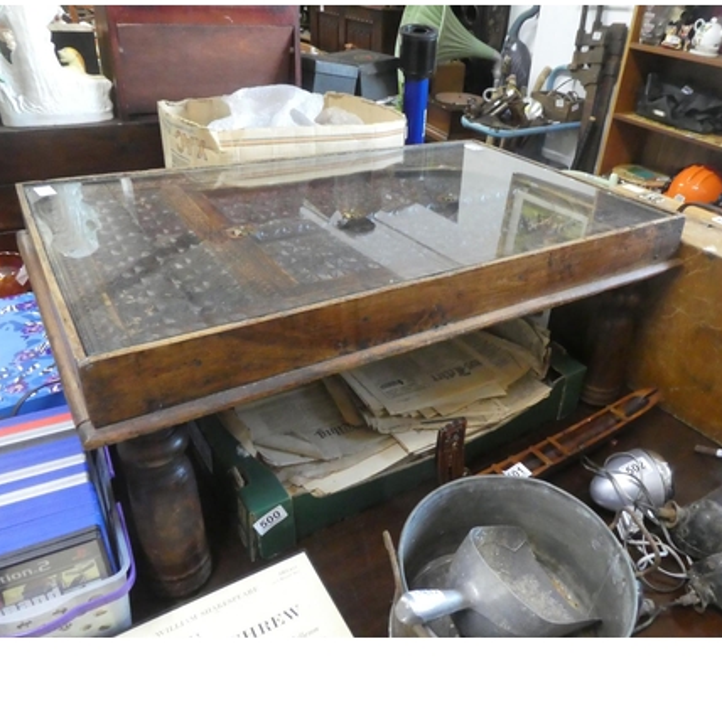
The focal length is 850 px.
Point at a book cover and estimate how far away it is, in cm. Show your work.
Location: (257, 608)
Endpoints: (117, 636), (329, 598)
Apparent size = sqrt((329 - 117)^2 + (636 - 598)^2) = 215 px
Actual size: about 25.8 cm
Distance from the camera = focal length * actual size / apparent size = 850 * 25.8 / 215 = 102.0 cm
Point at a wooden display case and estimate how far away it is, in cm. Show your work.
Location: (297, 289)
Endpoints: (54, 355), (682, 218)
Apparent size = sqrt((682 - 54)^2 + (355 - 218)^2) = 643 px
Actual size: about 83.5 cm
Distance from the camera = focal length * actual size / apparent size = 850 * 83.5 / 643 = 110.4 cm
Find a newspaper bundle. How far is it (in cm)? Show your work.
Location: (393, 409)
Endpoints: (248, 452), (549, 351)
Apparent size = sqrt((549 - 248)^2 + (452 - 351)^2) = 317 px
Actual size: about 48.1 cm
Distance from the camera = focal length * actual size / apparent size = 850 * 48.1 / 317 = 129.0 cm
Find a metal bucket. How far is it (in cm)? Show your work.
Location: (545, 533)
Endpoints: (404, 527), (631, 569)
Apparent size = sqrt((631 - 404)^2 + (569 - 527)^2) = 231 px
Actual size: about 28.4 cm
Distance from the camera = focal length * actual size / apparent size = 850 * 28.4 / 231 = 104.5 cm
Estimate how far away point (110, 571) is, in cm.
95.5
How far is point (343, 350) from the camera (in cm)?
102.1
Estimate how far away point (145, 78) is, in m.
1.662
